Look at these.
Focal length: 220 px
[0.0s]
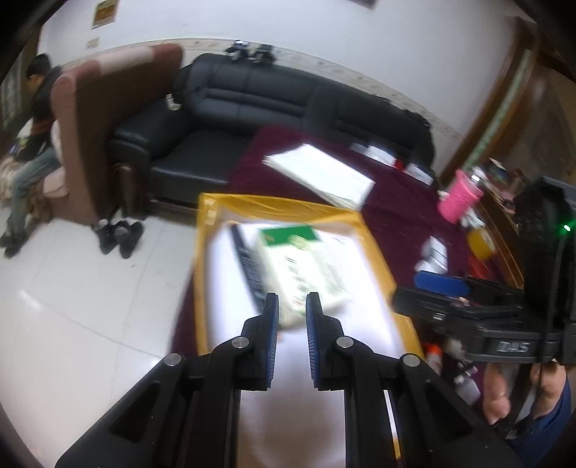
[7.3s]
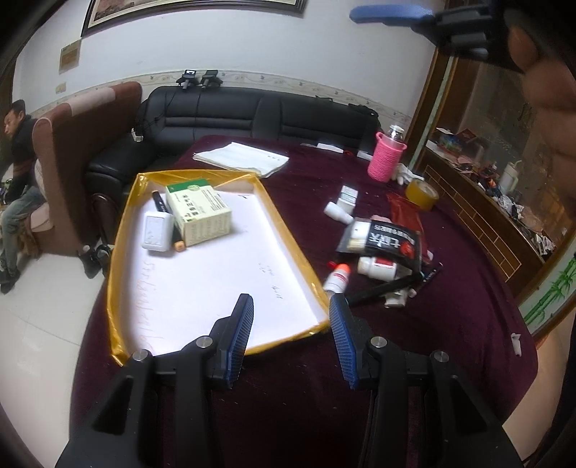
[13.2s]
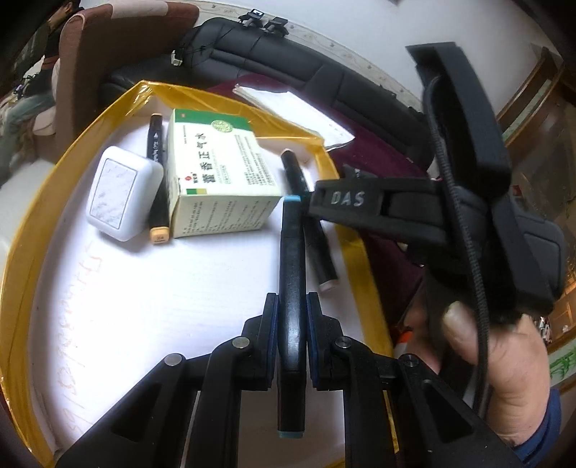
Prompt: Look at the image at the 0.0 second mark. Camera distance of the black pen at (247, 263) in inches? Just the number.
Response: 8.8

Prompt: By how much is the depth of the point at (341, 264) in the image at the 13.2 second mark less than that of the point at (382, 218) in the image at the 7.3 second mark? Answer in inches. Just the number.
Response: 9.3

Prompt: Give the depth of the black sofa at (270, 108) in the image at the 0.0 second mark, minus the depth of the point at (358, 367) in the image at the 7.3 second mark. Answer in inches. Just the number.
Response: 40.1

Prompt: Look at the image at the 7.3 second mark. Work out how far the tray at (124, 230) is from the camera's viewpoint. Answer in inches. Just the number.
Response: 9.1

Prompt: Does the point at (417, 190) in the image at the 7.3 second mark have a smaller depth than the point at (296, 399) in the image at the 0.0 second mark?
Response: no

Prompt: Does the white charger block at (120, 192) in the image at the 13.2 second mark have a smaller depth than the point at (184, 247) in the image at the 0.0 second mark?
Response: yes

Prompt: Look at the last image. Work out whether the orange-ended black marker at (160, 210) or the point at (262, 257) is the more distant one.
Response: point at (262, 257)

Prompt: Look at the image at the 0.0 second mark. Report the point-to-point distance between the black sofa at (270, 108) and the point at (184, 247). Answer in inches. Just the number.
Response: 35.1

